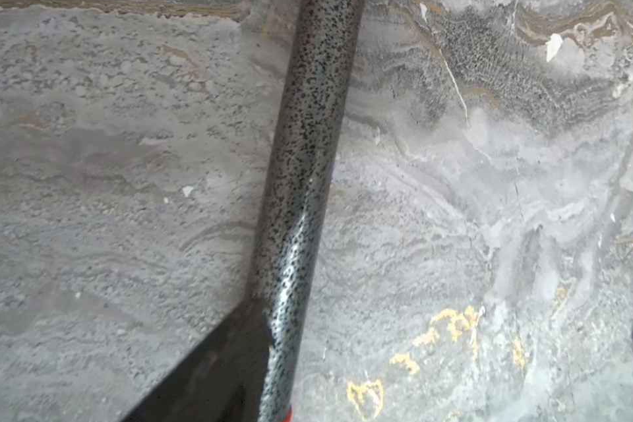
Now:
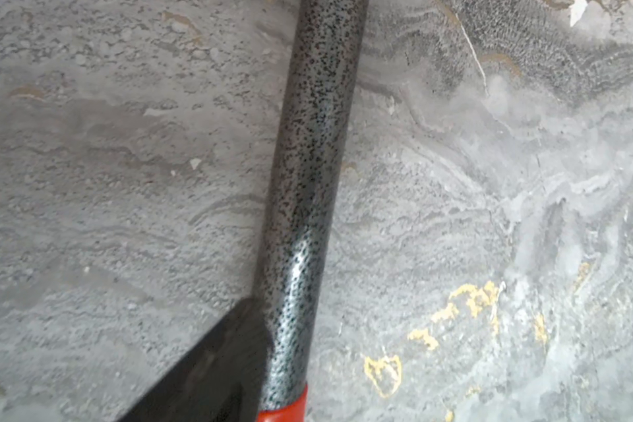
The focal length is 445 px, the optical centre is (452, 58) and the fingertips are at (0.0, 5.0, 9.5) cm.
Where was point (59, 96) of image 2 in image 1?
[58, 126]
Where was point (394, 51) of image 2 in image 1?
[381, 84]
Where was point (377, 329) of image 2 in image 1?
[360, 353]
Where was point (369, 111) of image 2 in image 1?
[356, 141]
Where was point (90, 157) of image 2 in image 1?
[85, 185]
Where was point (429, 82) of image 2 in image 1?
[414, 113]
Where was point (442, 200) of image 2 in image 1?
[424, 226]
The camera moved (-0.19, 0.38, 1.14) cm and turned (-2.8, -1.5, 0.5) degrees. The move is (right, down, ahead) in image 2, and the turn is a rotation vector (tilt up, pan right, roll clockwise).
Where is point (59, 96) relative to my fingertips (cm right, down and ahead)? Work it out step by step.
Same point in image 1: (58, 126)
Lens distortion: small
Without the rotation = (58, 126) rotated by (2.8, 1.5, -0.5) degrees = (81, 106)
Disparity in x = 81 - 59 = 22 px
Pixels from centre = 81 - 452 = -371 px
Depth = (focal length * move right - pixels from centre * move ahead) / disparity = (445 * (-0.19) - (-371) * 1.14) / 22 = (-84.55 - (-422.94)) / 22 = 338.39 / 22 = 15.4 cm
Right of the camera = (x - centre x) * depth / focal length = (59 - 452) * 15.4 / 445 = -13.6 cm
Down from the camera = (y - centre y) * depth / focal length = (96 - 58) * 15.4 / 445 = 1.3 cm
From the fingertips = (right, down, depth) - fingertips = (-13.6, 1.3, 15.4) - (0.0, 5.0, 9.5) = (-13.6, -3.7, 5.9) cm
Between the fingers? no
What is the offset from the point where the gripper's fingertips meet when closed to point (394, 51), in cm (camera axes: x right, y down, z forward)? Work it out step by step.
Same point in image 1: (381, 84)
Lens distortion: small, but non-square pixels can throw off triangulation
Depth by eye ~ 17.3 cm
Right of the camera = (x - centre x) * depth / focal length = (394 - 452) * 17.3 / 445 = -2.3 cm
Down from the camera = (y - centre y) * depth / focal length = (51 - 58) * 17.3 / 445 = -0.3 cm
From the fingertips = (right, down, depth) - fingertips = (-2.3, -0.3, 17.3) - (0.0, 5.0, 9.5) = (-2.3, -5.3, 7.8) cm
Between the fingers? no
